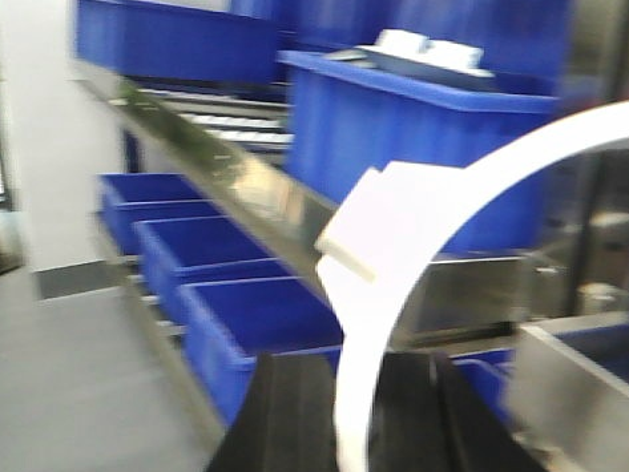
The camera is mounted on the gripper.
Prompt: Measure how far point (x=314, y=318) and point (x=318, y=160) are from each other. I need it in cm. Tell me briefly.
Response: The 3D distance between point (x=314, y=318) and point (x=318, y=160) comes to 95 centimeters.

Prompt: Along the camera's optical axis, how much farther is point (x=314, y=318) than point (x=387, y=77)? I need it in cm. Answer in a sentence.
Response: Along the optical axis, point (x=314, y=318) lies beyond point (x=387, y=77) by 105 centimeters.

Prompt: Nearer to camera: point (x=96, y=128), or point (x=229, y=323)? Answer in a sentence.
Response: In the comparison between point (x=96, y=128) and point (x=229, y=323), the closer to the camera is point (x=229, y=323).

